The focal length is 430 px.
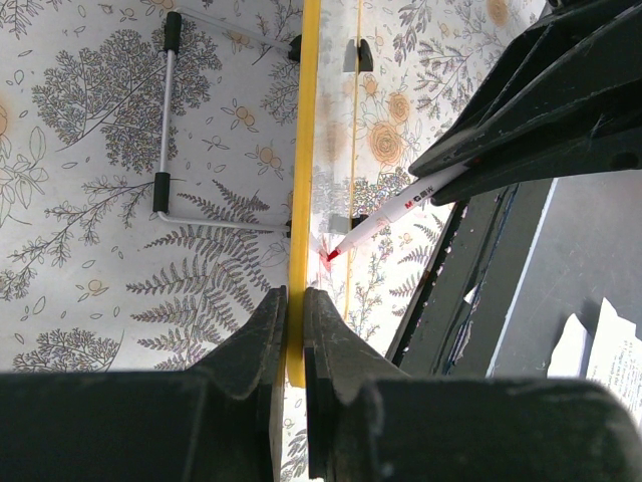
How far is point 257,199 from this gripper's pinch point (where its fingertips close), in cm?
19.6

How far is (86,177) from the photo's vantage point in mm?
268

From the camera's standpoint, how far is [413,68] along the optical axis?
437 millimetres

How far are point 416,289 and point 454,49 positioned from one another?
26.5 centimetres

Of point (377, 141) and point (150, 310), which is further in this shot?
point (377, 141)

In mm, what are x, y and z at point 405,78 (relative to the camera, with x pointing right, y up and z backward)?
(84, 160, -430)

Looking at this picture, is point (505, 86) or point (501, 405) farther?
point (505, 86)

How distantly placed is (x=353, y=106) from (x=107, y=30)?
203 millimetres

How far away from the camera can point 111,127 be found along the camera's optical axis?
27.7cm

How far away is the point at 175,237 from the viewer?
0.975 feet

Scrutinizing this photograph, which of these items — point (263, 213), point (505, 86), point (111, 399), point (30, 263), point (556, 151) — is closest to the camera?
point (111, 399)

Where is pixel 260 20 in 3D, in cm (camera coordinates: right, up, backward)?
(-4.8, 17.5, -34.2)

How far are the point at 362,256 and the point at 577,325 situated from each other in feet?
1.22

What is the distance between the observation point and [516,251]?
515mm

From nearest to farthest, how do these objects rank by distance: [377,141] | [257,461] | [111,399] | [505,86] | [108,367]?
[111,399], [257,461], [505,86], [108,367], [377,141]

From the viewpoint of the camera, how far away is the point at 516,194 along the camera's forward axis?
520 millimetres

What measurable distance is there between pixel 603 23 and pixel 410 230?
0.28 m

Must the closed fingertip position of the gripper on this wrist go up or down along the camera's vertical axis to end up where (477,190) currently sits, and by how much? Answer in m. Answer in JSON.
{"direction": "up", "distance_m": 0.042}

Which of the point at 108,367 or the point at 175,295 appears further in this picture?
the point at 175,295

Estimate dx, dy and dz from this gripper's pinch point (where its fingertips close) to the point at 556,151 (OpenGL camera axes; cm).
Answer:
(9.3, 5.3, -1.2)

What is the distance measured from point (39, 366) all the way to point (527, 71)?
29.8 cm

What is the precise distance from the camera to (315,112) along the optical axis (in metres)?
0.15

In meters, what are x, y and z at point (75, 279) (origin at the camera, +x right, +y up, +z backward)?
(-0.153, -0.024, -0.261)

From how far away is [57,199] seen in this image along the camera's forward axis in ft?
0.85

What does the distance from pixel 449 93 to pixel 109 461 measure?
0.49 metres

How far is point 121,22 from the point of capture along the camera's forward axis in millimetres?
284

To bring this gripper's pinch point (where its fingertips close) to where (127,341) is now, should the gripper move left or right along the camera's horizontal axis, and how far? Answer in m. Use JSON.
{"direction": "left", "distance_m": 0.120}
